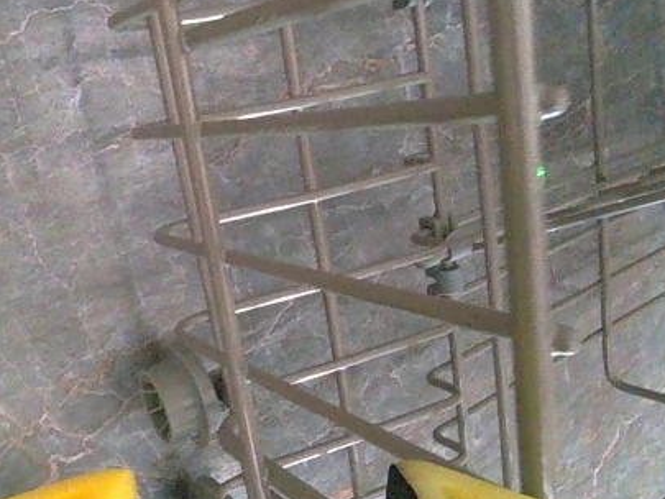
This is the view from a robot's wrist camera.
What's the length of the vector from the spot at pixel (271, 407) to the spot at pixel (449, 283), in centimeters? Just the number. 9.9
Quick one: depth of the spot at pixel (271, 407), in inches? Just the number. 10.1
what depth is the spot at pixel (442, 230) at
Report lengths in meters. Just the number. 0.290
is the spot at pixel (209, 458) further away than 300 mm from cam no
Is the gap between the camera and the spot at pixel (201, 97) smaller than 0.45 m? yes
